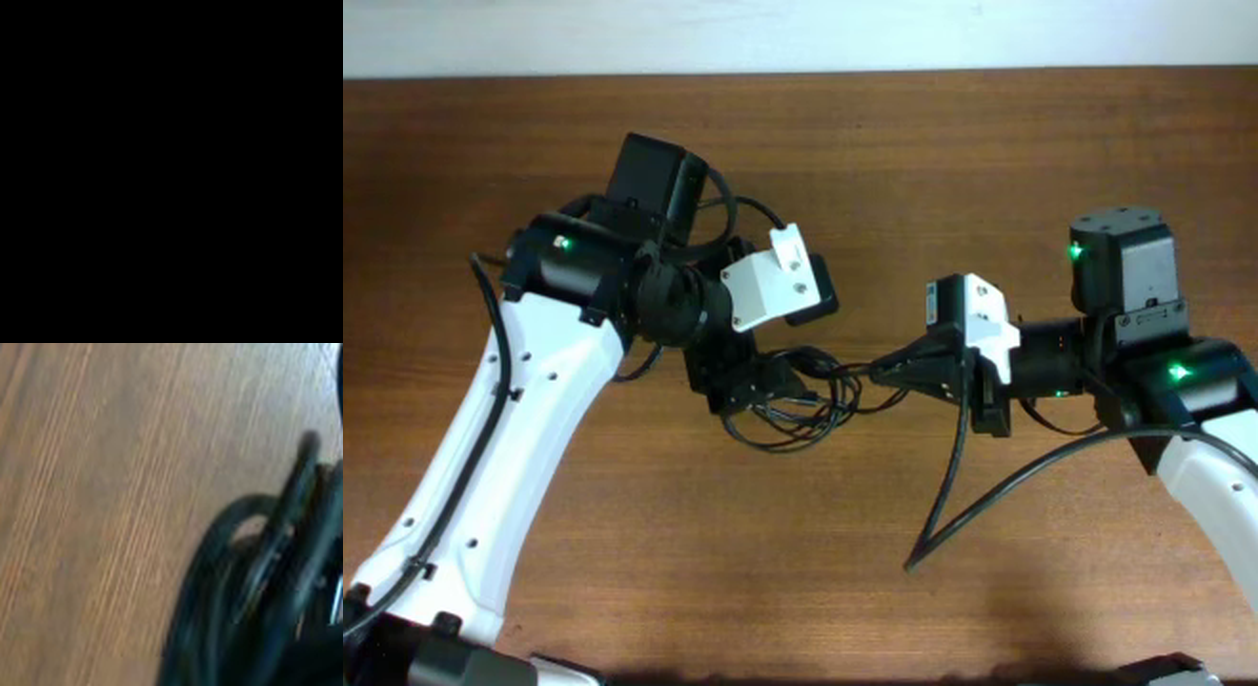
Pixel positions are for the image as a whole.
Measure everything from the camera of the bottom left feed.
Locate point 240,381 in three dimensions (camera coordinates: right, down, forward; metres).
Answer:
(0.033, -0.067, 0.344)

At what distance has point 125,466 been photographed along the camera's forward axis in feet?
1.075

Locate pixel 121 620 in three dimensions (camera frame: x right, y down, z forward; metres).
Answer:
(-0.024, 0.049, 0.316)

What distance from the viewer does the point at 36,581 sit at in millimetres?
312

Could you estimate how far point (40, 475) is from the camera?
0.320 metres

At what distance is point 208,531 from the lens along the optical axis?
32.9 cm

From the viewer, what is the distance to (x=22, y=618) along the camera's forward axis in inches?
12.15

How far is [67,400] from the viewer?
32.8 cm

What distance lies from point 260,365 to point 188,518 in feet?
0.290

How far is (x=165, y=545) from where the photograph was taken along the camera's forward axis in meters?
0.325

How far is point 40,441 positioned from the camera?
323 mm

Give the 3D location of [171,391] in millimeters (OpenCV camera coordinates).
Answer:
(-1, -61, 337)

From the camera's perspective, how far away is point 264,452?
0.340 metres

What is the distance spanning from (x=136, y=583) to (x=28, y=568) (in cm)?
5.1
